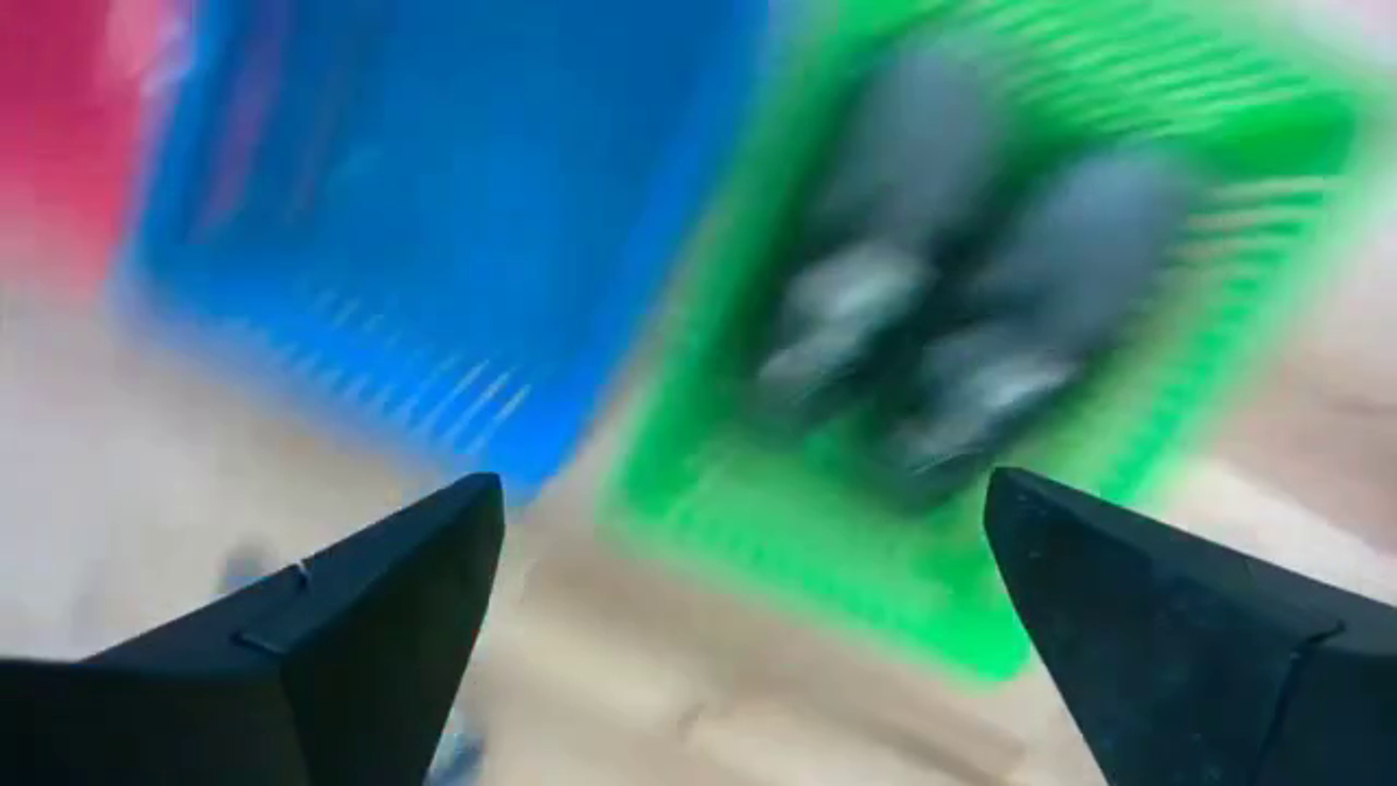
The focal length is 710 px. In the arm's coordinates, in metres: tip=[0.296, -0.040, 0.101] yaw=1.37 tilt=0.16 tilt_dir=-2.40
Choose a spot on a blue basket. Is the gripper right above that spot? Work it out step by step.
Blue basket: at (439, 162)
Spot straight below the gripper: (778, 382)
Offset right in the image ≈ -0.099 m
Offset up in the image ≈ 0.057 m
Image right, in the arm's axes = (cos(yaw), sin(yaw)) = (cos(1.37), sin(1.37)) = (0.199, 0.980)
Image up, in the arm's axes = (-sin(yaw), cos(yaw)) = (-0.980, 0.199)
Move = offset right × image right + offset up × image up = -0.099 × (0.199, 0.980) + 0.057 × (-0.980, 0.199) = (-0.076, -0.086) m
New position = tip + move = (0.296, -0.040) + (-0.076, -0.086) = (0.220, -0.126) m
Length of the move = √((-0.076)² + (-0.086)²) = 0.115 m
Lined up (within 0.02 m)? 0.115 ≥ 0.02, so no
